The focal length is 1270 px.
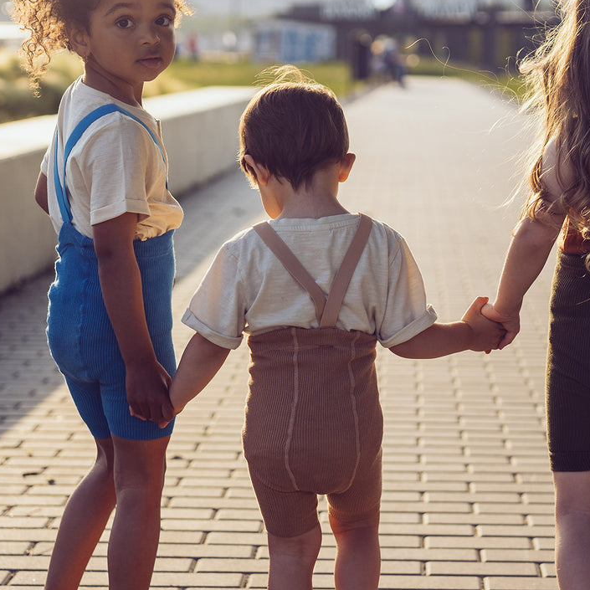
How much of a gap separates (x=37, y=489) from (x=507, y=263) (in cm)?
234

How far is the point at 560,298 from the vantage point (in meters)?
2.88

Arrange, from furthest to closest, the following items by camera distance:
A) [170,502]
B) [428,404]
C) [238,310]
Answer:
[428,404] > [170,502] > [238,310]

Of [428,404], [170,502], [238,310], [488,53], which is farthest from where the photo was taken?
[488,53]

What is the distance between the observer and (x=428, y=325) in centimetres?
283

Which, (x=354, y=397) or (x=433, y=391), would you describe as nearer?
(x=354, y=397)

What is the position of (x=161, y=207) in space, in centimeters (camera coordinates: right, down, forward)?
(-31, -20, 294)

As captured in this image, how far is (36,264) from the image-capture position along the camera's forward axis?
9.06 metres

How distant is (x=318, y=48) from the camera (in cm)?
7963

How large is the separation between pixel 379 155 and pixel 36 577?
15.0 meters

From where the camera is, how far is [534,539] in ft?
13.6

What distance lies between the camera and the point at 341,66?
2585 inches

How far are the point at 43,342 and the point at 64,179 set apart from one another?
170 inches

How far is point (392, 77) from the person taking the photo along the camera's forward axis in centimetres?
4662

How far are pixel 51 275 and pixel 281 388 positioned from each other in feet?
22.1

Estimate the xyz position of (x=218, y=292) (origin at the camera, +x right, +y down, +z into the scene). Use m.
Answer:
(-0.16, -0.01, 2.74)

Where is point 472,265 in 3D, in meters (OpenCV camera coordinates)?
(1.35, -0.22, 9.60)

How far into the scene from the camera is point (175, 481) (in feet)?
15.5

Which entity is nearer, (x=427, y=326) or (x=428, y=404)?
(x=427, y=326)

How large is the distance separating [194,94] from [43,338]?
11685 millimetres

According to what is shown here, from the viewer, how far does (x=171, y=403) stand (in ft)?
9.35

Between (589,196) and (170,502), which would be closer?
(589,196)

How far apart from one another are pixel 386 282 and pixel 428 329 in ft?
0.50
